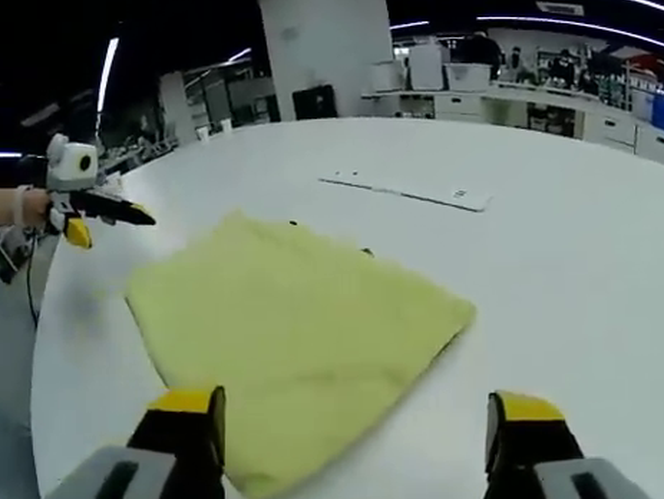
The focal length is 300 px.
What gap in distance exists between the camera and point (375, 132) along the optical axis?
828 millimetres

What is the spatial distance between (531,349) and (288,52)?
10.989 ft

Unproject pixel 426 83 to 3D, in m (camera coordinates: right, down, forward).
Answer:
(0.733, -1.322, 2.054)

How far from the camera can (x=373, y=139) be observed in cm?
75.2

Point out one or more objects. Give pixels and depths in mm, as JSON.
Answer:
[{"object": "strip", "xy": [400, 188], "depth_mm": 437}, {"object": "garment", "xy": [300, 329], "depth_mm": 230}]

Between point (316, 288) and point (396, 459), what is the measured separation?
0.163 m

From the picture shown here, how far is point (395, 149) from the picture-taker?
2.065 ft

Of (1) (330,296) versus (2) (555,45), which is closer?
(1) (330,296)

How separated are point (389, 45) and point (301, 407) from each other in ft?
11.784

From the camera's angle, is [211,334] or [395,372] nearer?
[395,372]

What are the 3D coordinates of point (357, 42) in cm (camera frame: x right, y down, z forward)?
(22.7, -209.5, 252.1)

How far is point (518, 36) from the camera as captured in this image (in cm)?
379.7

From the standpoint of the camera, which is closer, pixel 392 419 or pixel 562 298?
pixel 392 419

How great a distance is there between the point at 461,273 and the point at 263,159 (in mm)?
649

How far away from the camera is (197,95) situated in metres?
4.863

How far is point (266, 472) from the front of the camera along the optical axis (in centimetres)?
13.4

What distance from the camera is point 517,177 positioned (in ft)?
1.370

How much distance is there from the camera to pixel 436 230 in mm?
324
